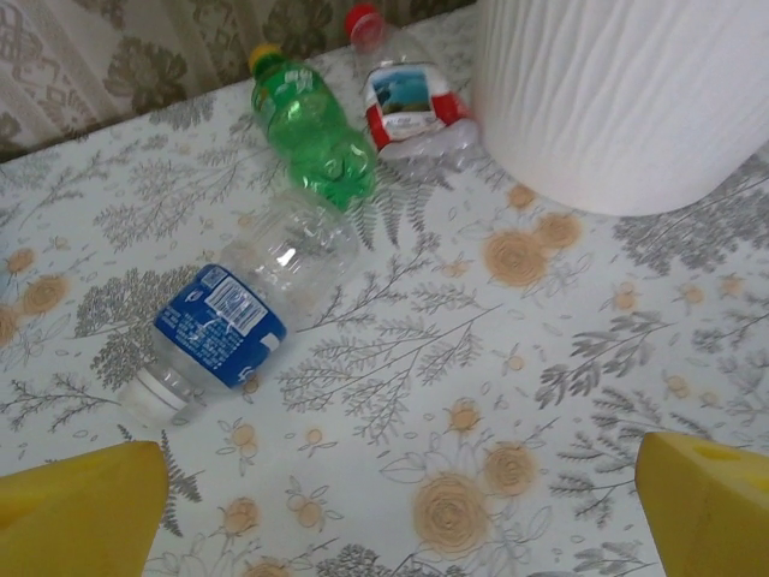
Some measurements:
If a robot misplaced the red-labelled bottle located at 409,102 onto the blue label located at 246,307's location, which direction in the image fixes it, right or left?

Right.

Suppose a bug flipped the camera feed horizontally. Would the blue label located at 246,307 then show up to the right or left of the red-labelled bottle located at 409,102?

Right.

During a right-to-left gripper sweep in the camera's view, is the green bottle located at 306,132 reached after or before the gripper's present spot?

After.

